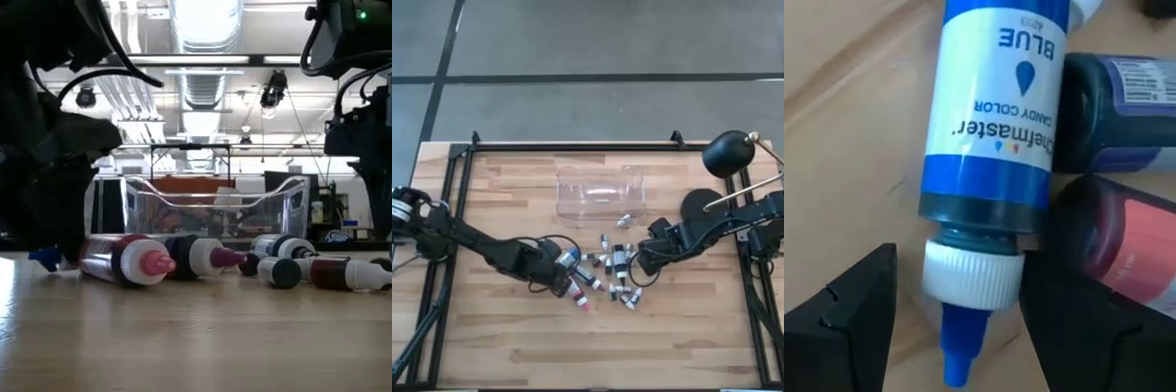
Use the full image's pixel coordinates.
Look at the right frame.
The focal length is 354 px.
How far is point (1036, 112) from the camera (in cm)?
8.6
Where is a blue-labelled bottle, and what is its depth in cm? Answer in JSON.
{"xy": [996, 120], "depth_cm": 8.4}
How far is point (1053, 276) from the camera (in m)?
0.09
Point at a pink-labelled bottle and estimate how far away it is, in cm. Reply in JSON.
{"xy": [1167, 267], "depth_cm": 9.2}
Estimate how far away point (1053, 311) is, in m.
0.08
